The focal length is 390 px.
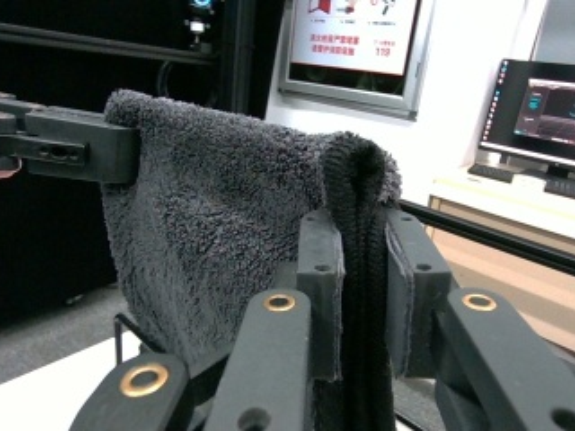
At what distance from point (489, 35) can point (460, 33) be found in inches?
9.05

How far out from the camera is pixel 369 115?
140.5 centimetres

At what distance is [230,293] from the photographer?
13.3 centimetres

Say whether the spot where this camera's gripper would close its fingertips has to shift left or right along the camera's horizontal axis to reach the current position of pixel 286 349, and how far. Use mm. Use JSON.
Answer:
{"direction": "left", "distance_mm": 19}

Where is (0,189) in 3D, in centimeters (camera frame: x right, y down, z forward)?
(-87.0, -8.0, 126.5)

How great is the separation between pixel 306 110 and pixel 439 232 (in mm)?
716

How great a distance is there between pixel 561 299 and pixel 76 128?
135.1 cm

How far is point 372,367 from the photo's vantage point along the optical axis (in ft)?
0.297

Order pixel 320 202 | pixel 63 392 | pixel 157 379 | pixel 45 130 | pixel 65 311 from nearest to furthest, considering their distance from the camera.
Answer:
pixel 157 379 < pixel 320 202 < pixel 45 130 < pixel 63 392 < pixel 65 311

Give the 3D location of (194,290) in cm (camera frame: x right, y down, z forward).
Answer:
(-3.5, 2.9, 15.5)

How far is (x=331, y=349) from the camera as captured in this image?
0.079 meters

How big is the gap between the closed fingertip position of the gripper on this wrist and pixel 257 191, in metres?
0.039

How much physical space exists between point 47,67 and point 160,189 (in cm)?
122.1

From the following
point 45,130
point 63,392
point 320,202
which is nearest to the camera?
point 320,202

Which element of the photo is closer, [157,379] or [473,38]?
[157,379]

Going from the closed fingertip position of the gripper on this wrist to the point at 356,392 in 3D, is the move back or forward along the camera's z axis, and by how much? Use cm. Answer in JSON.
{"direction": "back", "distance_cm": 2.2}

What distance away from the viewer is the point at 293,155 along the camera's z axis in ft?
0.383

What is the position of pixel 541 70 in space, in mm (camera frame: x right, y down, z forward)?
(937, -535, 1351)

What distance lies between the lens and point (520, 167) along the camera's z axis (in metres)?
1.522

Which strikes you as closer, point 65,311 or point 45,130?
point 45,130

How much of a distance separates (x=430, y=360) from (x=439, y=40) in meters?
1.301

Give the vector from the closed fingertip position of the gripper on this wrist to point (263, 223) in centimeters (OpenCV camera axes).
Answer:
(-2.7, -0.6, 1.7)

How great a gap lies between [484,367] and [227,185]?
4.24 inches

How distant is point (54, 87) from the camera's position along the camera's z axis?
1.176 metres

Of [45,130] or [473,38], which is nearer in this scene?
[45,130]

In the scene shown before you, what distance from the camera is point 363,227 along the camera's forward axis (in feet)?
0.321

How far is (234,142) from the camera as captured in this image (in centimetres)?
13.9
